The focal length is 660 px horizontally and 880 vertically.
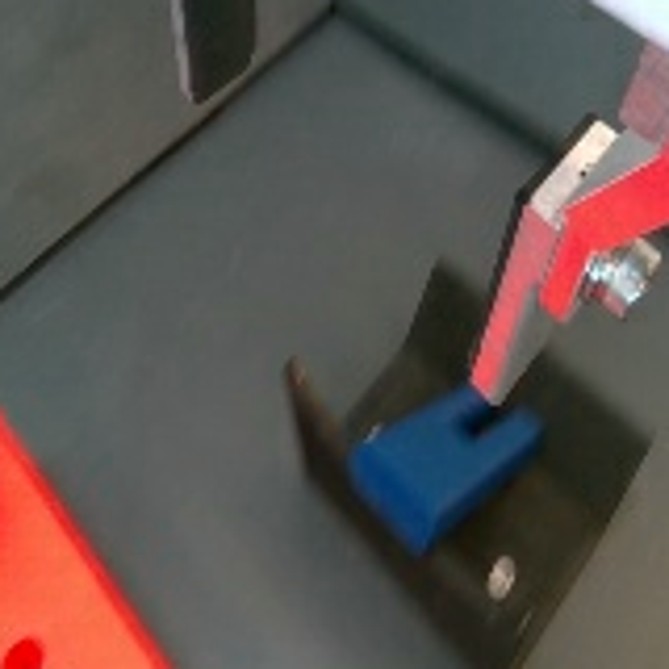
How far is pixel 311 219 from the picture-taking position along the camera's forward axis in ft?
1.366

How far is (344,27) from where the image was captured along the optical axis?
504 millimetres

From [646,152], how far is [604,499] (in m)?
0.234

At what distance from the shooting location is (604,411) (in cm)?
29.8

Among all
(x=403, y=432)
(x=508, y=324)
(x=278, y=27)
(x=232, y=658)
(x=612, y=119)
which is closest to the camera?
(x=508, y=324)

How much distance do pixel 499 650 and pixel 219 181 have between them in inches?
11.41

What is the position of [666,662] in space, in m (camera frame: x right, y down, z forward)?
(0.140, 0.104, 0.283)

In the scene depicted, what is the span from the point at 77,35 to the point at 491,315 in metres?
0.385

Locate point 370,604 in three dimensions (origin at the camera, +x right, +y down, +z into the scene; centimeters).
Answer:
(1.6, 9.3, 30.4)

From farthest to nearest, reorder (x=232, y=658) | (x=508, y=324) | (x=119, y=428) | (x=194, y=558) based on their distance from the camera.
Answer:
(x=119, y=428) → (x=194, y=558) → (x=232, y=658) → (x=508, y=324)

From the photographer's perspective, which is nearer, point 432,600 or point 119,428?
point 432,600

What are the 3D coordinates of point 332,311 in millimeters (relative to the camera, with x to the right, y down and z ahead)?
(-2, -10, 382)

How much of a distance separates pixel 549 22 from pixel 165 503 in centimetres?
31.7

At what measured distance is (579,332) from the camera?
36.1 cm

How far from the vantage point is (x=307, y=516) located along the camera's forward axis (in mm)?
326

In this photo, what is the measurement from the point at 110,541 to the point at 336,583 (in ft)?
0.382

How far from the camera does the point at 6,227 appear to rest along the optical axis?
0.402 metres

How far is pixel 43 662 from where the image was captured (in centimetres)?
25.4

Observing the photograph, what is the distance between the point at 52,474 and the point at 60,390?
0.135 ft

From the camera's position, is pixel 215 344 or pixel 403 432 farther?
pixel 215 344

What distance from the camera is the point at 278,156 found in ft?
1.461

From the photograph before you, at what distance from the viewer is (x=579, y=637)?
29.0 cm

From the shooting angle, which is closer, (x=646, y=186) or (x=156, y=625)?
(x=646, y=186)
